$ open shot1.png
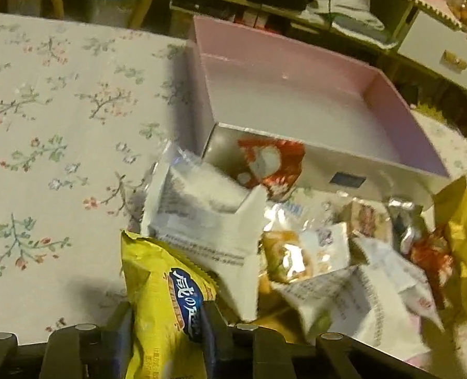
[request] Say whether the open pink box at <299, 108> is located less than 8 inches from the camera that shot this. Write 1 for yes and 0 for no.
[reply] 0
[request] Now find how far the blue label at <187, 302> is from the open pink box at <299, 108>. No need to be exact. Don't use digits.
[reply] twelve inches
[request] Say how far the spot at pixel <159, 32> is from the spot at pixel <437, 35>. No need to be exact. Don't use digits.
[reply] thirty-five inches
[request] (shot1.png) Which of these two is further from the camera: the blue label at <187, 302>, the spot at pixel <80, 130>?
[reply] the spot at pixel <80, 130>
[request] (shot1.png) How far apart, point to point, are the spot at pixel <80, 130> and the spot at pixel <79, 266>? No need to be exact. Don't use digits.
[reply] five inches
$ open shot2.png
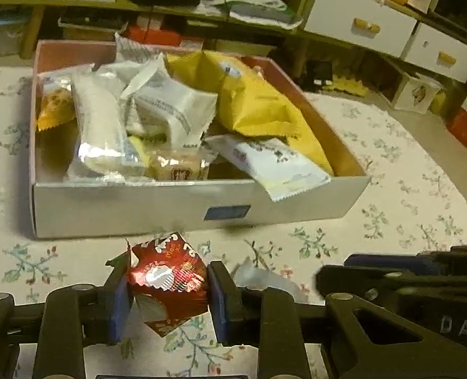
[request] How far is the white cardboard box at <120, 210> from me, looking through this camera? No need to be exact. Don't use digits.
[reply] nine inches
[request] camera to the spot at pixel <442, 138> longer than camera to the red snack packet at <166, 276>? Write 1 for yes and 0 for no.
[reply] 1
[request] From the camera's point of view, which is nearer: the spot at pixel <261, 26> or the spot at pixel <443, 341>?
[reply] the spot at pixel <443, 341>
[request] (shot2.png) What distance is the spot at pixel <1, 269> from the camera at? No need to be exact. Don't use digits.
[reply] eight inches
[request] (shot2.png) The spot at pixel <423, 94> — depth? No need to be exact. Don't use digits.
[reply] fifty-nine inches
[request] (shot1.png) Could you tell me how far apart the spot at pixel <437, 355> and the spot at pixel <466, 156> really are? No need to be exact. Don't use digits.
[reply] fifteen inches
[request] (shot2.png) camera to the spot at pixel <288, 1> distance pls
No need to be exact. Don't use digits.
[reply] forty-four inches
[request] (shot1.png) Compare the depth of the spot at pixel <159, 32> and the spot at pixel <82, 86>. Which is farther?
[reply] the spot at pixel <159, 32>
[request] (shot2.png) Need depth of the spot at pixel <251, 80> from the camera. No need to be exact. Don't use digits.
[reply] twelve inches
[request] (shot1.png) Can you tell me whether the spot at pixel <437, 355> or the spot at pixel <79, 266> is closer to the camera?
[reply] the spot at pixel <79, 266>
